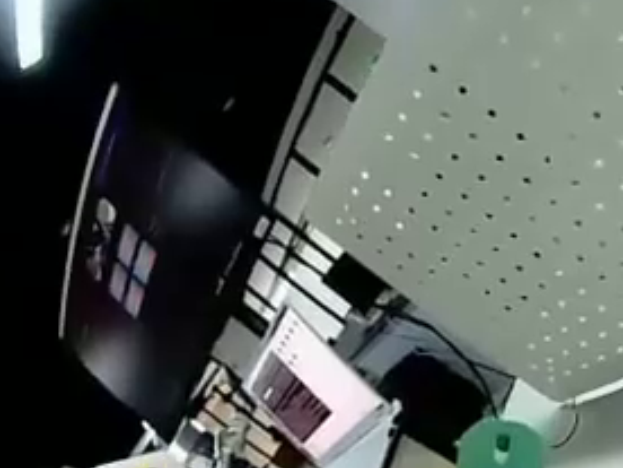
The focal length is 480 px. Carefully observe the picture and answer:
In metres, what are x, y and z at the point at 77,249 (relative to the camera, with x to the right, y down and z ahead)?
(-0.462, 0.022, 0.845)

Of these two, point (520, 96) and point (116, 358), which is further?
point (116, 358)

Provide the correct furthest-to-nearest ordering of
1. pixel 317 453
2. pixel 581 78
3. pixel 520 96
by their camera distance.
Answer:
1. pixel 317 453
2. pixel 520 96
3. pixel 581 78

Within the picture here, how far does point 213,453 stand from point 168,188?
4.63 meters

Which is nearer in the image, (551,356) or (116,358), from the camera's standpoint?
(551,356)

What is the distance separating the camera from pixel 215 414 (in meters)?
4.67

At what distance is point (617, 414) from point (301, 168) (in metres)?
4.80

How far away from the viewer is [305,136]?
4.80 m

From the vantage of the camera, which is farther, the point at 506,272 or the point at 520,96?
the point at 506,272

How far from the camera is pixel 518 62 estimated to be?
267 millimetres

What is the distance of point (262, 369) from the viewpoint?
902 millimetres

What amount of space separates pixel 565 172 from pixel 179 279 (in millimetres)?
602

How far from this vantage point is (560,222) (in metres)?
0.32

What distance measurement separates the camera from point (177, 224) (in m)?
0.71

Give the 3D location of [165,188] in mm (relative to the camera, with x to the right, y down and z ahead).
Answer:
(-223, -67, 695)

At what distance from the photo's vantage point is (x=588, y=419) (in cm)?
41.2

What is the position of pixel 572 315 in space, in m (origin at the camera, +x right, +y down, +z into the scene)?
(0.227, 0.073, 0.371)

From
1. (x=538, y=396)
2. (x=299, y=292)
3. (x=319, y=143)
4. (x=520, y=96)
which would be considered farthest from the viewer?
(x=299, y=292)

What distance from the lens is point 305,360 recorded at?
79.1 centimetres

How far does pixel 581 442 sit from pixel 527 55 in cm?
38.4

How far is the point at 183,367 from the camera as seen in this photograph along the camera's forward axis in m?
0.82

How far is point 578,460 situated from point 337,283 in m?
2.72

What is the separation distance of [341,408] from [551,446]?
0.40 m
